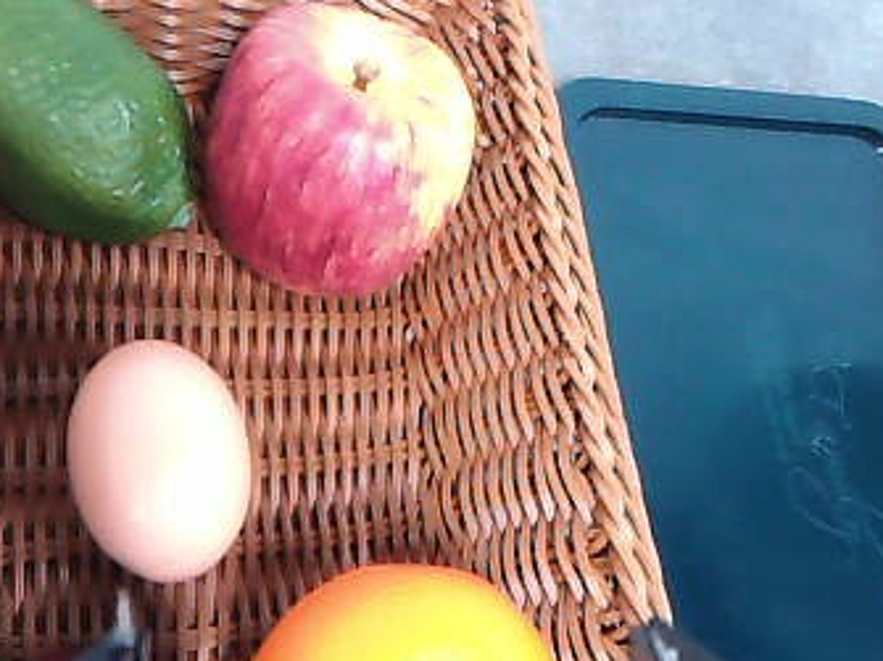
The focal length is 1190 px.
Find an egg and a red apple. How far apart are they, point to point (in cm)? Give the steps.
Egg: at (159, 438), depth ≈ 28.0 cm
Red apple: at (346, 125), depth ≈ 29.2 cm
Offset across the image ≈ 8.7 cm
Depth offset = 29.2 - 28.0 = 1.2 cm
Straight-line distance = √(offset across the image² + depth offset²) = √(8.7² + 1.2²) = 8.8 cm
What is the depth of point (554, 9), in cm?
44.6
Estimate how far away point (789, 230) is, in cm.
43.8
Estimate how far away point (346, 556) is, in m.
0.33
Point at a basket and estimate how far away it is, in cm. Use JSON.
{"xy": [433, 420], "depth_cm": 34.9}
